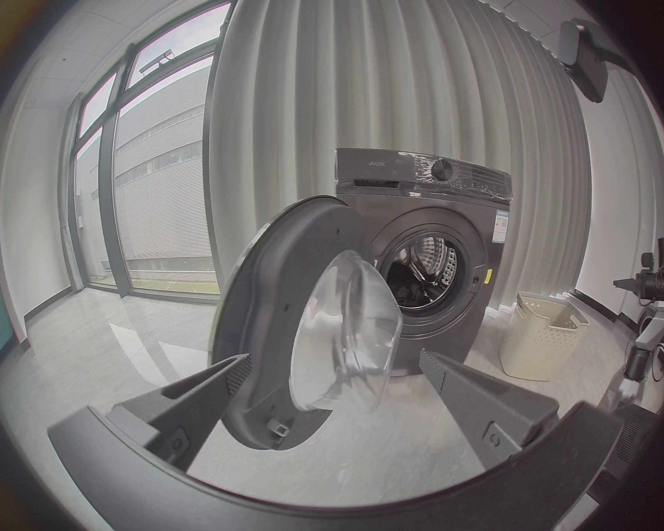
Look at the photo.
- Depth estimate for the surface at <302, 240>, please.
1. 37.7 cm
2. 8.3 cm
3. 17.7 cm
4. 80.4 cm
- 3
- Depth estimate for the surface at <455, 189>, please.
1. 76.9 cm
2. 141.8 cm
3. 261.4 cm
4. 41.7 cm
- 4
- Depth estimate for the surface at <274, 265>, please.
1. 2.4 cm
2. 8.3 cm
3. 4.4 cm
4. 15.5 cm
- 4
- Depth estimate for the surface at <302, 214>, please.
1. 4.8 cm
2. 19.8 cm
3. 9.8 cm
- 2
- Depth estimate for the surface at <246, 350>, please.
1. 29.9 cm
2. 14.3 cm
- 2
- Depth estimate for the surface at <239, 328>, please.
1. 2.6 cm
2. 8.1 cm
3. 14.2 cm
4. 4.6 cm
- 3
